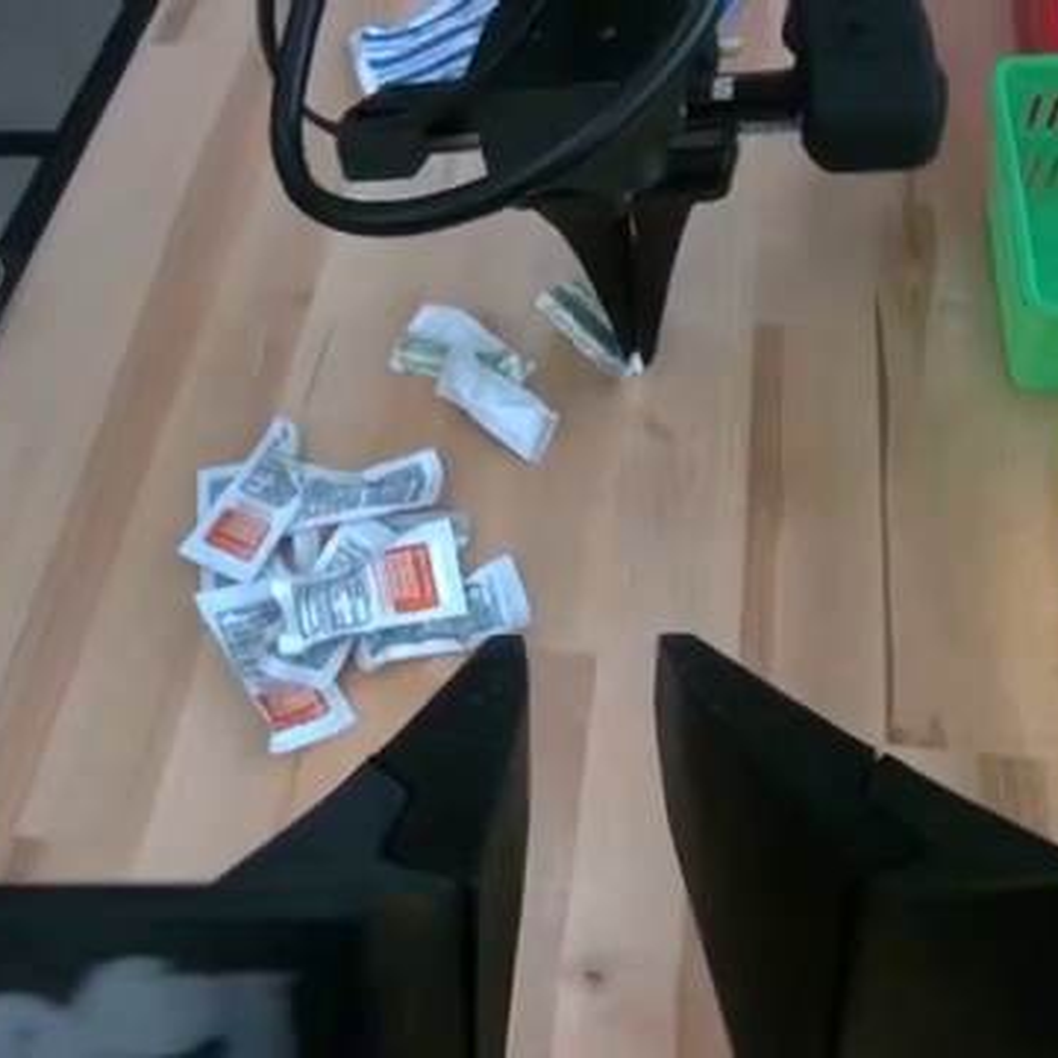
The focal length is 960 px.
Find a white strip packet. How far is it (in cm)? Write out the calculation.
Pixel: (248, 518)
Edge pixels: (211, 569), (296, 456)
Apparent span = sqrt((296 - 211)^2 + (569 - 456)^2) = 141 px
Actual span: about 5.0 cm
Depth = focal length * actual span / apparent span = 960 * 5.0 / 141 = 34.0 cm
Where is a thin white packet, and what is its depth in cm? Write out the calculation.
Pixel: (398, 589)
Edge pixels: (279, 607), (457, 566)
Apparent span = sqrt((457 - 279)^2 + (607 - 566)^2) = 183 px
Actual span: about 5.9 cm
Depth = focal length * actual span / apparent span = 960 * 5.9 / 183 = 31.0 cm
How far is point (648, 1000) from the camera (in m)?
0.258
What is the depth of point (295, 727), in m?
0.300
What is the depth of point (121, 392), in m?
0.380
